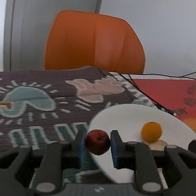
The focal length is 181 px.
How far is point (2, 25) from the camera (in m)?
1.353
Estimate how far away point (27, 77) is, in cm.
44.0
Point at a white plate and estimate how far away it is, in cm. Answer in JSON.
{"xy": [125, 116], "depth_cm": 33.3}
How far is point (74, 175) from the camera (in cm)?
22.5
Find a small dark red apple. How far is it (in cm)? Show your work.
Position in the image: (98, 142)
Opposite edges: (96, 155), (99, 129)
Apparent size = √((99 − 96)² + (155 − 129)²) = 26 px
True size ≈ 1.9 cm
Distance = focal length × true size ÷ apparent size = 181 × 1.9 ÷ 26 = 13.2 cm
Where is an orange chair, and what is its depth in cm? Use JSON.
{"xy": [94, 43], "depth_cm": 80.7}
